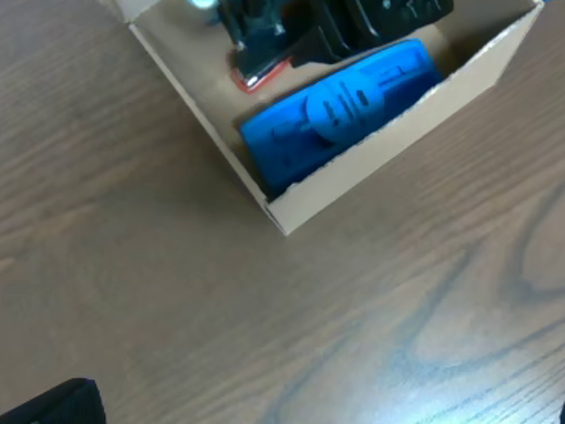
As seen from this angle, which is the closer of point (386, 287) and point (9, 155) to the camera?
point (386, 287)

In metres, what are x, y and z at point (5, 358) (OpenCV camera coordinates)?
(-0.197, 0.105, 0.367)

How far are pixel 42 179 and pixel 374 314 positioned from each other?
0.268m

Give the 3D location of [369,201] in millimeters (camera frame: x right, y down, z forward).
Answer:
(63, -8, 355)

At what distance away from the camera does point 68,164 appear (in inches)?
15.47

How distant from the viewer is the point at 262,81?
1.236ft

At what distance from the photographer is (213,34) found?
1.134 ft

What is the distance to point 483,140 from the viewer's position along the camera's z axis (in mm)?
353

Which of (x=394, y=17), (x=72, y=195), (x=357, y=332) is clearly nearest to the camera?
(x=394, y=17)

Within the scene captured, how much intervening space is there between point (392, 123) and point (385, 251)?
115mm

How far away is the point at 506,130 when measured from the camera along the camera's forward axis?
35.2 centimetres

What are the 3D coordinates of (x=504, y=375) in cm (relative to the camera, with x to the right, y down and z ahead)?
(14.9, 11.0, 31.6)

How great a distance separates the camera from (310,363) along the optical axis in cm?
33.6

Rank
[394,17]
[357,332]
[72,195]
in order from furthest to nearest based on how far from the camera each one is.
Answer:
1. [72,195]
2. [357,332]
3. [394,17]

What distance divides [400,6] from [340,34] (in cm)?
3.1

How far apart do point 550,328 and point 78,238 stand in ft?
1.119

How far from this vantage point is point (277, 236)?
35.8 centimetres

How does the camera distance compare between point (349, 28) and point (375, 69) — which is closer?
point (349, 28)

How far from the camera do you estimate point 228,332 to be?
349 millimetres

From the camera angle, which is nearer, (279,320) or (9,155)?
(279,320)

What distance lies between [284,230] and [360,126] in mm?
87

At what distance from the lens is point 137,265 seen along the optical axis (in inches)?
14.51

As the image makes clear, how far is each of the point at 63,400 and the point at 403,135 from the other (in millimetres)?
262
